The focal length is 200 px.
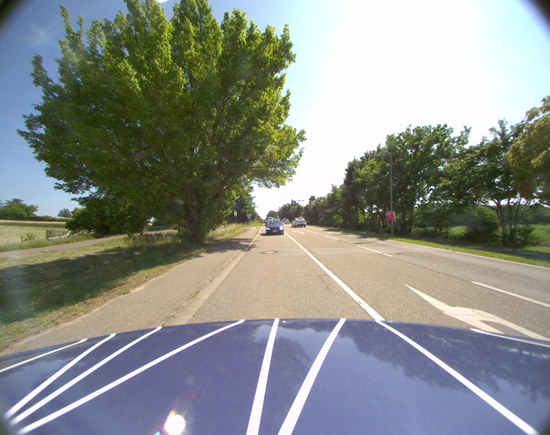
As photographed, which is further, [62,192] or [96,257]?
[96,257]

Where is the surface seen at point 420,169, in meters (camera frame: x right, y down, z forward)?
(14.12, -4.66, 18.81)

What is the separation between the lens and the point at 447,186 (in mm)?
13558

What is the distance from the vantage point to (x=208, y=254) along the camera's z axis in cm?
911

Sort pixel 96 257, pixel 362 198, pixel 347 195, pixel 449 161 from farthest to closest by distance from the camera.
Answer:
pixel 347 195, pixel 362 198, pixel 449 161, pixel 96 257

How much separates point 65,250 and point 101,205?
13.0 metres

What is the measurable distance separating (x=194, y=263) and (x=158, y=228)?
3913 cm

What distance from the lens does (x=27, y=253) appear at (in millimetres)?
18083

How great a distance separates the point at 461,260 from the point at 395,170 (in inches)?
481

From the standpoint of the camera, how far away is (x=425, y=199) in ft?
65.5

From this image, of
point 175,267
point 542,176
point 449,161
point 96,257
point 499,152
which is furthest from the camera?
point 449,161

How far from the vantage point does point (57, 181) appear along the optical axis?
9.12 metres

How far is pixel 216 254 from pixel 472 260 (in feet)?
33.5

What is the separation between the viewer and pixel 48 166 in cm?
993

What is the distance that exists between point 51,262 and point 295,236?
18386 millimetres

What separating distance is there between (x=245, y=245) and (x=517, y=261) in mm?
12275

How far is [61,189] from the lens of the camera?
9.56 metres

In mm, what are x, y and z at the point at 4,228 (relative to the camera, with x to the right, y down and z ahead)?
(-79587, 3316, 58634)

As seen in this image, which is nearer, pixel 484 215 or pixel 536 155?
pixel 536 155

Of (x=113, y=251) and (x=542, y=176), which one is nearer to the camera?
(x=542, y=176)

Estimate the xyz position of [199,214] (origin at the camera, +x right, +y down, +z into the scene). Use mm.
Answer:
(-5054, -224, 13301)

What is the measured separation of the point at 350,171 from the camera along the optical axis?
27.1 meters

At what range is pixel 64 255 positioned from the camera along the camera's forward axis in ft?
54.2
